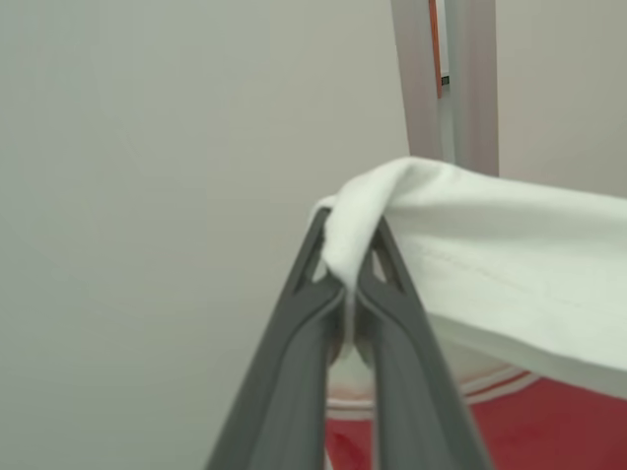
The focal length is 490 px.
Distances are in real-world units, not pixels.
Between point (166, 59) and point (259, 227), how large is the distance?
0.15m

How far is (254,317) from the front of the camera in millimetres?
462

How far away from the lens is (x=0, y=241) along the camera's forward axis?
39.1 cm

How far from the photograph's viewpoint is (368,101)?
0.38 metres

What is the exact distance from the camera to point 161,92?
35.2cm

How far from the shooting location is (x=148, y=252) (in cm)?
41.4

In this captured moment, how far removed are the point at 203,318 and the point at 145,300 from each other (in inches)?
2.14

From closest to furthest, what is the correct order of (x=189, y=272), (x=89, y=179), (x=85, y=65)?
(x=85, y=65)
(x=89, y=179)
(x=189, y=272)

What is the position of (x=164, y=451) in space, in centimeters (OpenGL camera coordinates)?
(-15.6, -22.7, -52.5)

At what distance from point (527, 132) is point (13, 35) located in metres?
0.40

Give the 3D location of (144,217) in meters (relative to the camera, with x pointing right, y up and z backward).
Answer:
(-0.138, 0.015, -0.398)

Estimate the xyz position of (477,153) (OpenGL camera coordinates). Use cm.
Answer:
(14.4, 7.2, -41.0)

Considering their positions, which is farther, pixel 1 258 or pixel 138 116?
pixel 1 258

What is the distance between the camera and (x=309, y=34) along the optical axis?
0.34 metres

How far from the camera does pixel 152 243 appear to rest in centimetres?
41.0

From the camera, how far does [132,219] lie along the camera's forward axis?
1.304 ft

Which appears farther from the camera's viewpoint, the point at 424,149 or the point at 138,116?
the point at 424,149

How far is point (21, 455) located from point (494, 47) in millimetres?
588

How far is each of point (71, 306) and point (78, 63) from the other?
21.1 cm

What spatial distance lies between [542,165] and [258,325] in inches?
11.90

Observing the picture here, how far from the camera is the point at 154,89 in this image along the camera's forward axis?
35.0 cm

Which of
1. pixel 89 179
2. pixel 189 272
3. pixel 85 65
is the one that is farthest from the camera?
pixel 189 272

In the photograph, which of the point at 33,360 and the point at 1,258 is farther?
the point at 33,360
